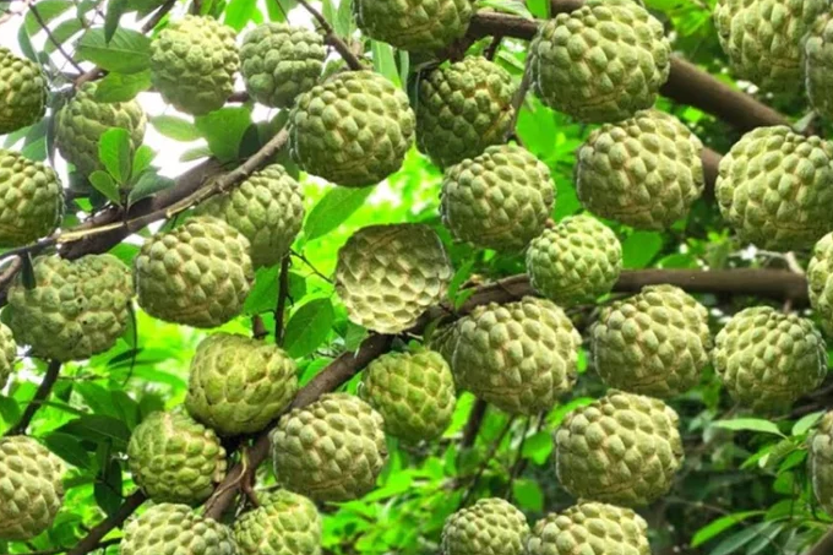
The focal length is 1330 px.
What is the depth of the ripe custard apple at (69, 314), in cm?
140.6
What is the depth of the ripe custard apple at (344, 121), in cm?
120.2
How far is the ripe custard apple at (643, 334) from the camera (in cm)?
121.5
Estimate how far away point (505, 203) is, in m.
1.243
